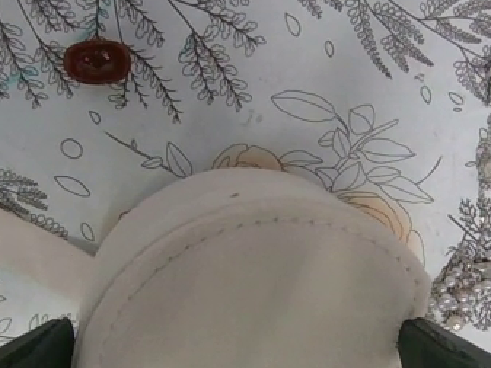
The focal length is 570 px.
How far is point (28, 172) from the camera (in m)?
0.171
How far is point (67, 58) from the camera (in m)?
0.156
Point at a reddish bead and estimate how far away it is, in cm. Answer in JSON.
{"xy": [95, 61], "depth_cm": 15.7}
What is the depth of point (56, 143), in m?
0.169
